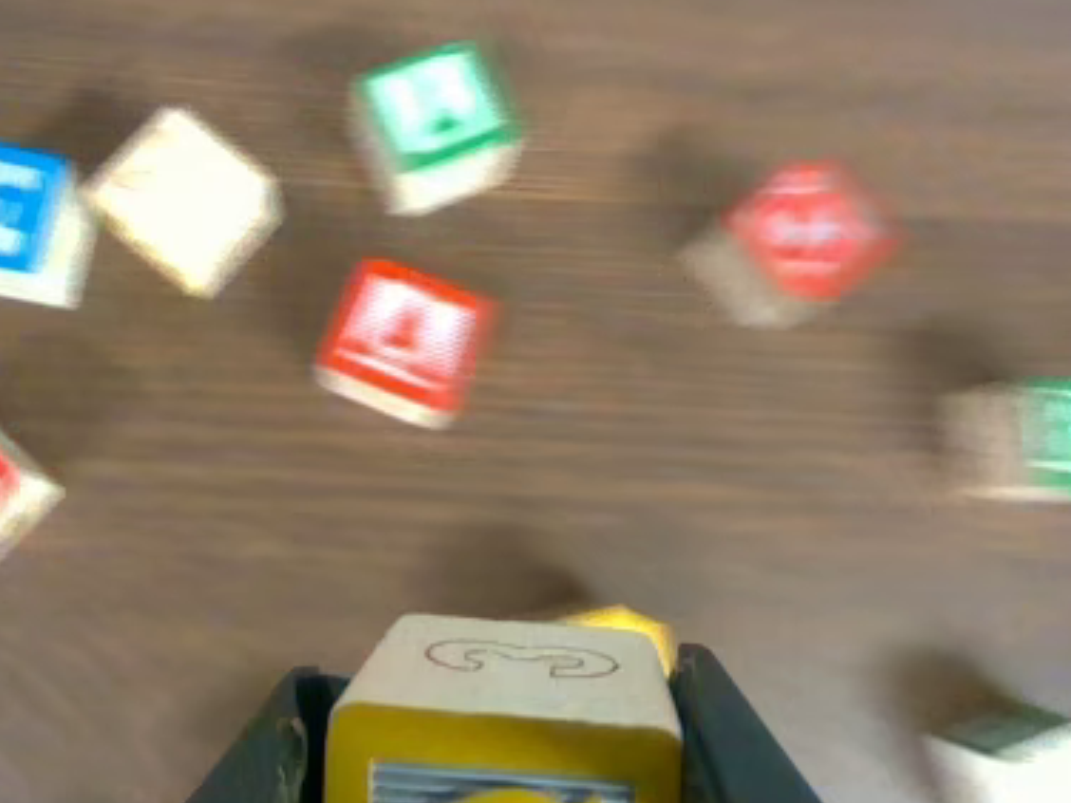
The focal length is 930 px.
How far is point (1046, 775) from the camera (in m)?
0.23
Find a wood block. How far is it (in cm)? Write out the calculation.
Position in the image: (186, 197)
Opposite edges: (140, 252), (234, 145)
Apparent size = √((234 − 140)² + (252 − 145)²) = 142 px
Real size ≈ 3.5 cm
Depth = focal length × real size / apparent size = 930 × 3.5 / 142 = 22.9 cm
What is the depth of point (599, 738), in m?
0.07
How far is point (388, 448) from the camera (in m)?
0.25
